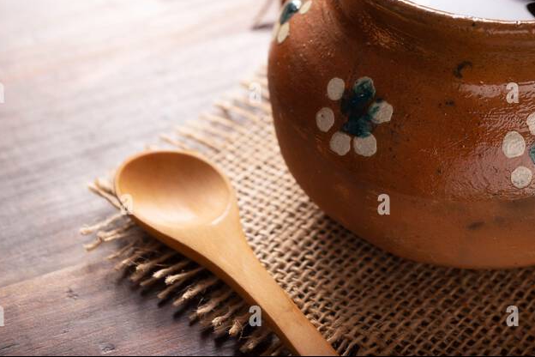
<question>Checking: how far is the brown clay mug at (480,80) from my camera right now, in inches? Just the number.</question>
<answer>13.3</answer>
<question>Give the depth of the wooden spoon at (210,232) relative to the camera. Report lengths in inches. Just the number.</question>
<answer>14.6</answer>
